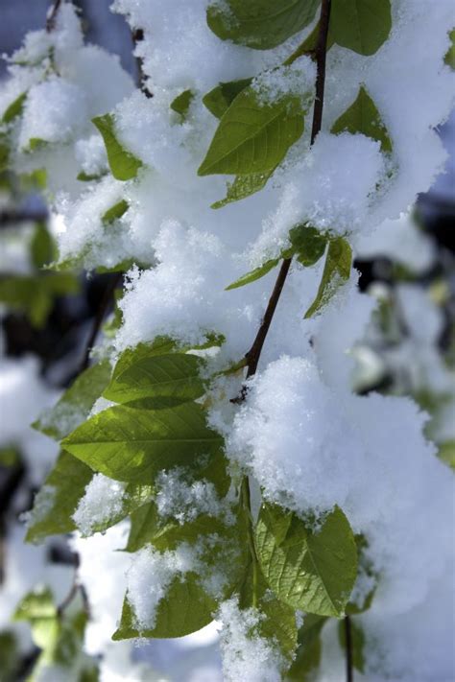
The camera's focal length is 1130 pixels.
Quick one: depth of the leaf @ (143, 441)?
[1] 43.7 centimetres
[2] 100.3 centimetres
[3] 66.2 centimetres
1

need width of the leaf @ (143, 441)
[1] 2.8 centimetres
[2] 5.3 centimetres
1

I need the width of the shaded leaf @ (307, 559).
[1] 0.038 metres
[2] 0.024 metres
1

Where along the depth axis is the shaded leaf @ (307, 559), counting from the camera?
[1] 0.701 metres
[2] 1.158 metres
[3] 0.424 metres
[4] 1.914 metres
3

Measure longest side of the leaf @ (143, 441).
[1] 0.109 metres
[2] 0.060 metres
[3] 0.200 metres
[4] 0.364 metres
2

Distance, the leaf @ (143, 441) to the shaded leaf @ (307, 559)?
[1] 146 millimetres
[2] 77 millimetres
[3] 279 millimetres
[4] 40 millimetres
2

